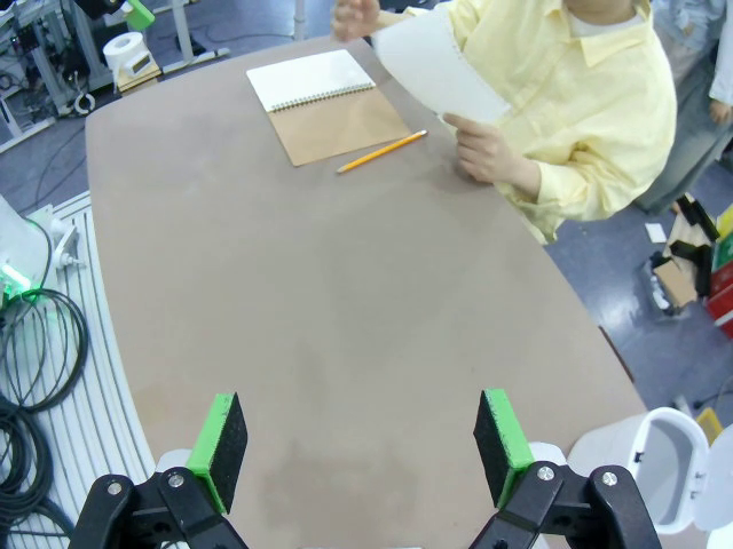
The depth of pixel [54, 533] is 43 centimetres.
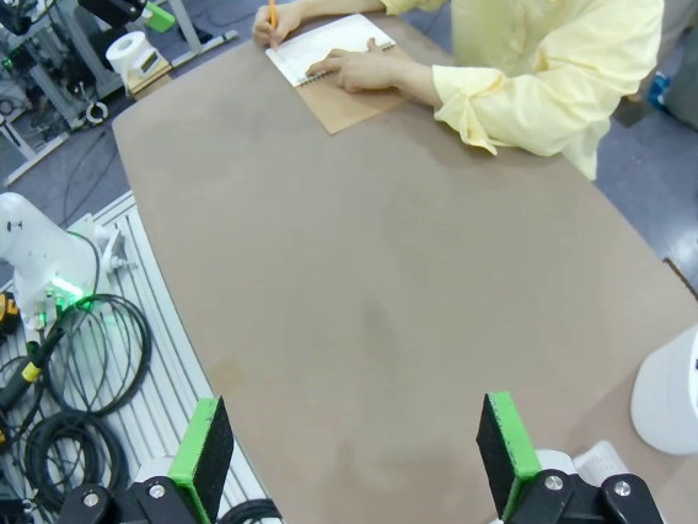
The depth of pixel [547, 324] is 51 centimetres.
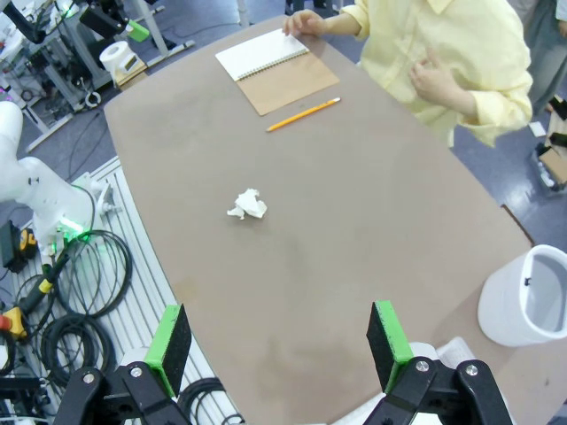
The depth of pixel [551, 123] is 168 centimetres.
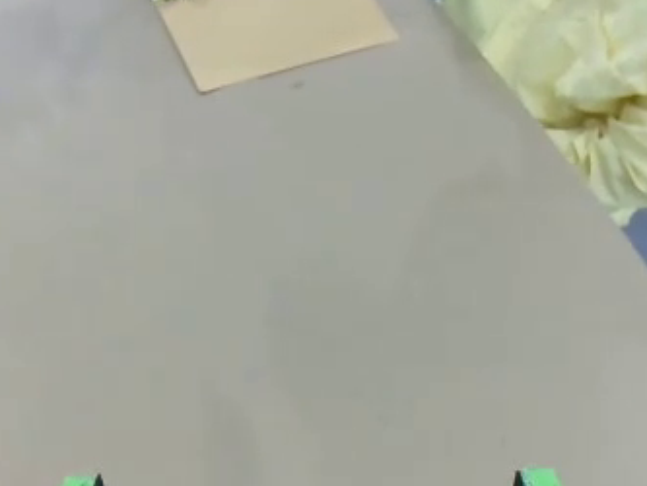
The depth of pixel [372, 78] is 65 centimetres.
